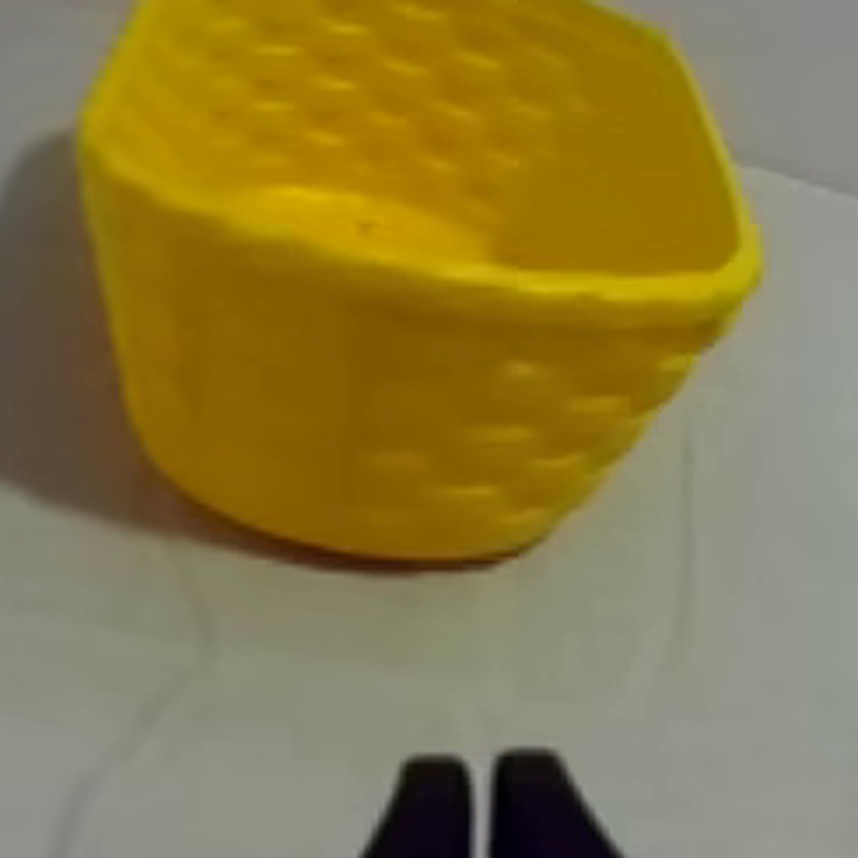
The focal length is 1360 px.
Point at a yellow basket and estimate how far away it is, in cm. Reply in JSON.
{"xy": [372, 379], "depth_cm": 34.1}
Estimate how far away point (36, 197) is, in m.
0.510
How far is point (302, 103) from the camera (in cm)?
50.5
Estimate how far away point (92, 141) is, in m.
0.327
